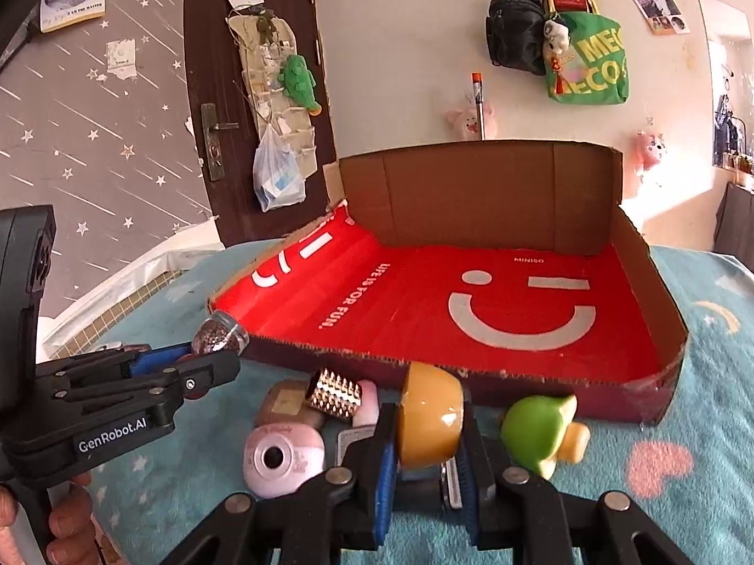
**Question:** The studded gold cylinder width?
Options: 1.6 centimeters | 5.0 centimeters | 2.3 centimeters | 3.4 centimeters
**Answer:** 3.4 centimeters

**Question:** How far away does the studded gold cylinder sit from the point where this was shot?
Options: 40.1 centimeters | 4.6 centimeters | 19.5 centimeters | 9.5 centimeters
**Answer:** 19.5 centimeters

